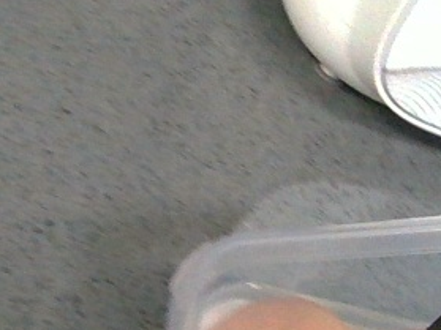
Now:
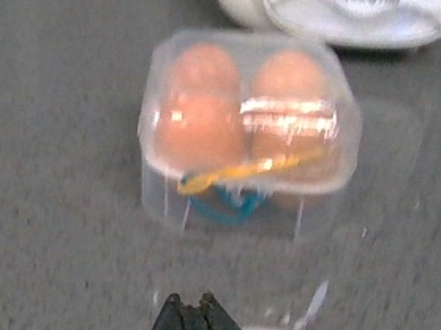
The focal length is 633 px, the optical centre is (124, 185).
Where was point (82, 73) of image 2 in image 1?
[49, 144]
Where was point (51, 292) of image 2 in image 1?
out of view
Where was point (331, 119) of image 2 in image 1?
out of view
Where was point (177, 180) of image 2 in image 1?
out of view
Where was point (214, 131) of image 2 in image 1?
out of view
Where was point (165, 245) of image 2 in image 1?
out of view
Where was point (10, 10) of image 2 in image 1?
out of view
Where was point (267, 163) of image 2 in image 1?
out of view
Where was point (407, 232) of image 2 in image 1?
out of view
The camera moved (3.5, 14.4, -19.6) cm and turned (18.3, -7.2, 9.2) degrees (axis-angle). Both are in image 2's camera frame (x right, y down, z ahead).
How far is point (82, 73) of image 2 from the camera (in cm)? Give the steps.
In image 1: (49, 144)
Lens distortion: small
With the camera's turn undone = (49, 144) rotated by (-18.3, 7.2, -9.2) degrees = (139, 355)
Parallax in y = 355 - 73 = 282 px
Pixels from centre = 355 - 185 = 170 px
Depth = (focal length · move down - pixels from centre · move ahead) / parallax = (633 · 14.4 - 170 · (-19.6)) / 282 = (9115.2 - (-3332)) / 282 = 12447.2 / 282 = 44.1 cm
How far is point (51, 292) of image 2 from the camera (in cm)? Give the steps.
In image 1: out of view, so can't triangulate
Depth ≈ 26.0 cm
